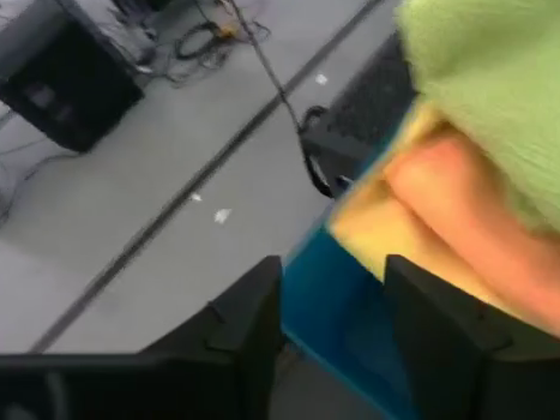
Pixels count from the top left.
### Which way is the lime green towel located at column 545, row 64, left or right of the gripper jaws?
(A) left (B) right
(B) right

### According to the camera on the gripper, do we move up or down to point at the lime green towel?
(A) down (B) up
(B) up

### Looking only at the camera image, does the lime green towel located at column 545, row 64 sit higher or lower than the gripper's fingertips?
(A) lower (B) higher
(B) higher

